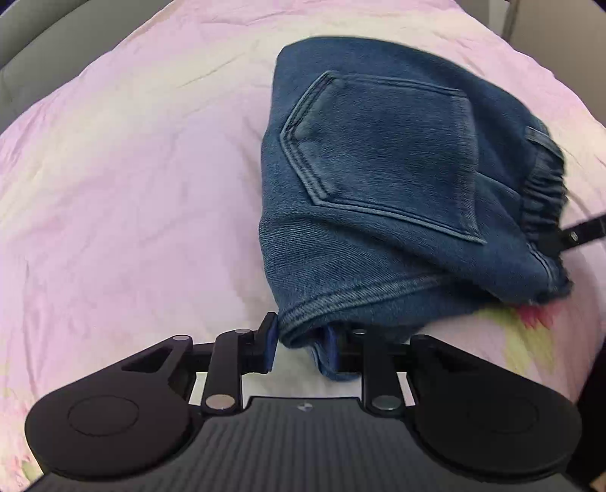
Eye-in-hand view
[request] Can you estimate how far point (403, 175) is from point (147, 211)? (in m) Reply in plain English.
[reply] The actual distance between point (147, 211) and point (403, 175) is close to 0.215 meters.
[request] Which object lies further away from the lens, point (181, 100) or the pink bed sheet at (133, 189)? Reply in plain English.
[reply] Given point (181, 100) and the pink bed sheet at (133, 189), the farther one from the lens is point (181, 100).
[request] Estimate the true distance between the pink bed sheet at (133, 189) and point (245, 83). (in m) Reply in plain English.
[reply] In the real scene, the pink bed sheet at (133, 189) and point (245, 83) are separated by 0.187 meters, point to point.
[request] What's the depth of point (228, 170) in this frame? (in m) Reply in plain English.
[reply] The range from the camera to point (228, 170) is 0.237 meters.
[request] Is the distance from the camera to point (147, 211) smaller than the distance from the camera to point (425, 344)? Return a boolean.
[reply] false
